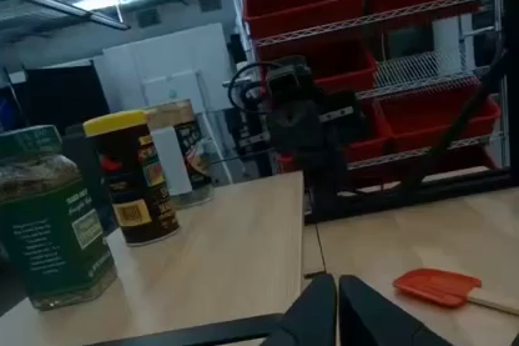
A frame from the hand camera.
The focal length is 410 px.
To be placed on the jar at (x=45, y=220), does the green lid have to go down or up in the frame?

down

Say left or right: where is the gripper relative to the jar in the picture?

right

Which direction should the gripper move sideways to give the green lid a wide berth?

right

